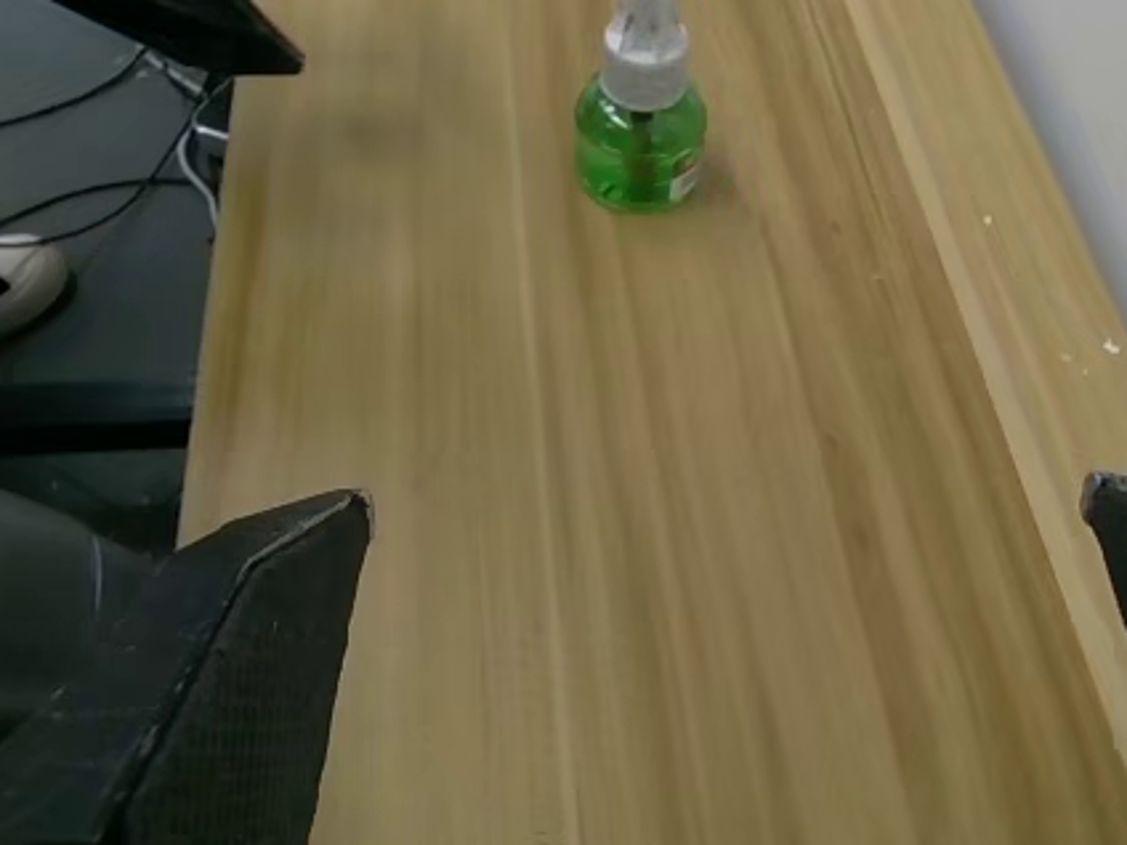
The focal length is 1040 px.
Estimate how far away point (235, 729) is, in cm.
7.0
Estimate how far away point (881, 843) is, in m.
0.251
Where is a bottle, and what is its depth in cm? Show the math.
Pixel: (641, 110)
Opposite edges: (588, 87), (692, 87)
Apparent span = 692 - 588 = 104 px
Actual span: about 3.3 cm
Distance from the camera = focal length * actual span / apparent span = 1040 * 3.3 / 104 = 33.0 cm
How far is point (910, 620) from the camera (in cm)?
28.3
